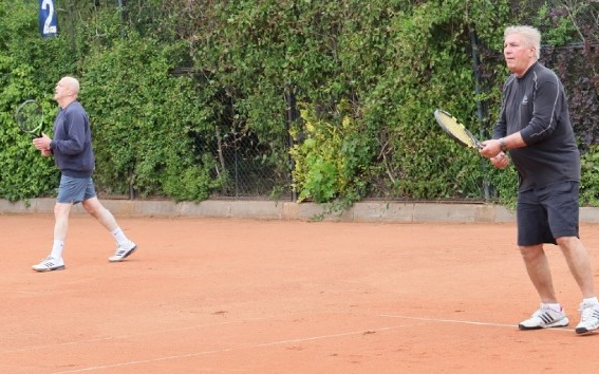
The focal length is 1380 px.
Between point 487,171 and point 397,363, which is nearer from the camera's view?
point 397,363

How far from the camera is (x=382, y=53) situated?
16796 mm

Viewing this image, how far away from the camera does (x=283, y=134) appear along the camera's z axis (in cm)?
1813

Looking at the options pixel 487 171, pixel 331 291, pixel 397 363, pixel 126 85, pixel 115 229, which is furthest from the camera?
pixel 126 85

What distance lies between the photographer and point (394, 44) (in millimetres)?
16499

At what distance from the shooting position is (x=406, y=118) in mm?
16683

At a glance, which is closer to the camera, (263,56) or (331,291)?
(331,291)

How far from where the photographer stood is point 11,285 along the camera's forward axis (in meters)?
12.2

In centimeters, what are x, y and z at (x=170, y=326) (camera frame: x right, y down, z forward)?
(-89, 97, 955)

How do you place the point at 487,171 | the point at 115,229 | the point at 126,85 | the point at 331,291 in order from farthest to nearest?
the point at 126,85 → the point at 487,171 → the point at 115,229 → the point at 331,291

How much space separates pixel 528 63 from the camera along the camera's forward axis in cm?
876

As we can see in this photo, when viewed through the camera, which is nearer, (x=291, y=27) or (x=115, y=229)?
(x=115, y=229)

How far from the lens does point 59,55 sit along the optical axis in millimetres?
20039

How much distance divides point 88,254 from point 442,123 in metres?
6.23

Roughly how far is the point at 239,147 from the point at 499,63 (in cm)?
426

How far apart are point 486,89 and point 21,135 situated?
25.1ft

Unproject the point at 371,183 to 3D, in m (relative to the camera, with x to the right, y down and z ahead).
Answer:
(0.91, -0.05, 17.40)

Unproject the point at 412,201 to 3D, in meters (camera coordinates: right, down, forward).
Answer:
(1.39, 0.18, 16.98)

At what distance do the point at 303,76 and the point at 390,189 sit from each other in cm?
182

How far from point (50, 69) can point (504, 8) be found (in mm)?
7403

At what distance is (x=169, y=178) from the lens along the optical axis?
749 inches

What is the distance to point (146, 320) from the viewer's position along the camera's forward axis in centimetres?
986

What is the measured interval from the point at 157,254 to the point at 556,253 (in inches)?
164
